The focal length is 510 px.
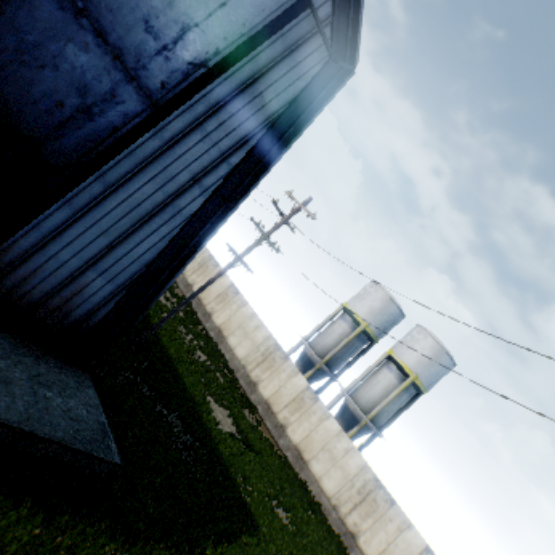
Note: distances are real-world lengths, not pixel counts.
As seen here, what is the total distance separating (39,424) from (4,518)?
2221 millimetres

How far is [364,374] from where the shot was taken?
38.9 meters

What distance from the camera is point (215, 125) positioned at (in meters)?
12.6

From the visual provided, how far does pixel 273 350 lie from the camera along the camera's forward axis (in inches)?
1422

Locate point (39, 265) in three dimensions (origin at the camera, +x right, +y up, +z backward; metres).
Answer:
(-5.64, 0.35, -12.60)

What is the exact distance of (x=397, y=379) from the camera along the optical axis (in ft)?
125

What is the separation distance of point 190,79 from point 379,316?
32208 millimetres

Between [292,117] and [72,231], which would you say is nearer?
[72,231]

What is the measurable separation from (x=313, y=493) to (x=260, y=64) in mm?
25170

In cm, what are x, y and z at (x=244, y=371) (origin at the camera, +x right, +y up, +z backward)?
(-217, -626, -3624)

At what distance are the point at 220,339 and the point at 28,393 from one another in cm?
2676

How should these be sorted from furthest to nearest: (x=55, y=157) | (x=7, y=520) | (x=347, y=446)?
(x=347, y=446) > (x=55, y=157) > (x=7, y=520)

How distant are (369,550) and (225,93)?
24876mm

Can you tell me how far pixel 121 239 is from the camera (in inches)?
524

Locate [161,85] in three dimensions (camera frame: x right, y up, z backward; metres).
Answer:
(-2.59, 4.33, -11.29)

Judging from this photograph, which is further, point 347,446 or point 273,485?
point 347,446

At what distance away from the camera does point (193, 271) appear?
43.1 m

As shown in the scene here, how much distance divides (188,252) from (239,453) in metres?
12.5

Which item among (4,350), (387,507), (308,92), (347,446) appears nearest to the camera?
(4,350)

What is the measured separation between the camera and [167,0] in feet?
33.6

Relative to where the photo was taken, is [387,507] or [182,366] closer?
[182,366]

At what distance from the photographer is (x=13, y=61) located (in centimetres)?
963

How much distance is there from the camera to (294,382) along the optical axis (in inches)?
1349
